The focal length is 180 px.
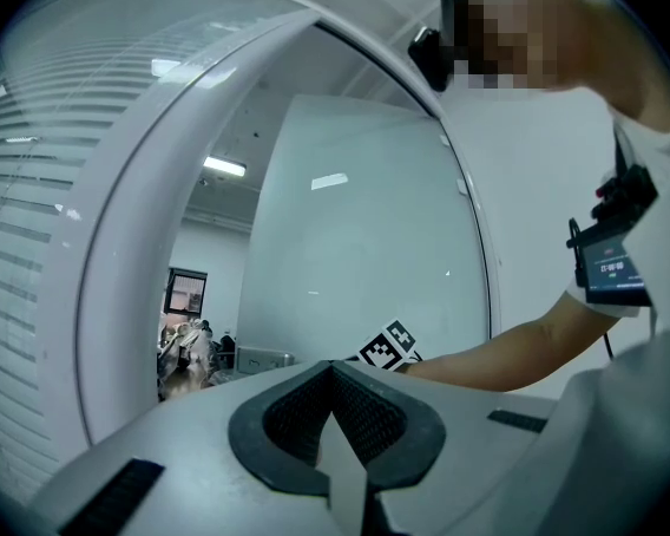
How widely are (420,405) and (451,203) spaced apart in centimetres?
75.4

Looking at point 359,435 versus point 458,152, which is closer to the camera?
point 359,435

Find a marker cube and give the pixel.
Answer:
(387, 345)

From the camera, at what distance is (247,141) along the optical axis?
6.621 feet

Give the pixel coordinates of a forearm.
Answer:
(500, 347)

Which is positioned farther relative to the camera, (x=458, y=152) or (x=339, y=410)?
(x=458, y=152)

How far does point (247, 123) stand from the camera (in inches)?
69.68

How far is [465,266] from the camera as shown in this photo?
1.786 feet

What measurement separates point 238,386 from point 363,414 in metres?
0.065

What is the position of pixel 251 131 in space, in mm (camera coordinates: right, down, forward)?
(-1064, -1813, 1893)

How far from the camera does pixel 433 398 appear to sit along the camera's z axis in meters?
0.061

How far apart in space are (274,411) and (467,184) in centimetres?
97.3

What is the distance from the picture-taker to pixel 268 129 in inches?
74.74

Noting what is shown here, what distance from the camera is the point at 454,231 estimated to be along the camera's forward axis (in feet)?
1.885

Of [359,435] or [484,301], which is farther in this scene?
[484,301]

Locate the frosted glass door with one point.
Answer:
[347, 236]

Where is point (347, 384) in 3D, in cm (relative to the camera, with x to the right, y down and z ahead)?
(0.7, 6.3, 8.6)

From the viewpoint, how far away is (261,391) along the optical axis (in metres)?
0.070

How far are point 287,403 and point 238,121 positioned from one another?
2.782 metres

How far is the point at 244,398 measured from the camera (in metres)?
0.062
